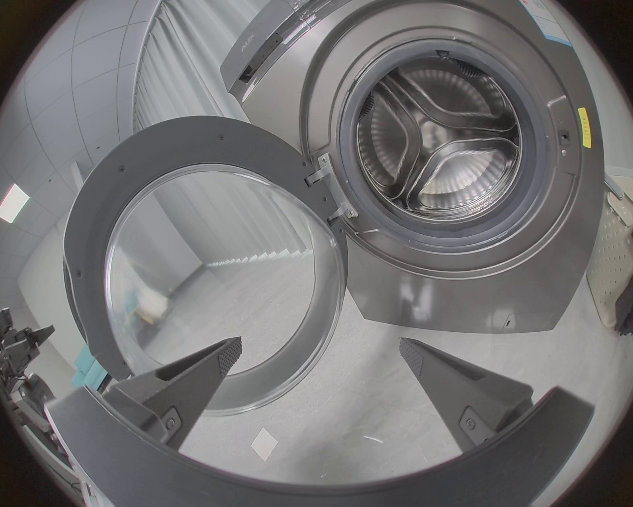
Query: How far away does point (373, 160) sit from the point where this was shot? Tell me briefly.
Result: Approximately 507 mm.
Query: Which is nearer to the camera, would you say: point (351, 256) or point (404, 327)? Tell me briefly.
Result: Point (351, 256) is in front.
Query: What depth would a depth sensor at the camera report for point (452, 244)? Tell me briefly.
Result: The camera is 257 mm from point (452, 244).
Query: Camera-to-point (418, 198) range? Tell me briefly.
Result: 499 mm or so.
Query: Report the depth value at point (376, 364). Tell me briefly.
Result: About 444 mm.
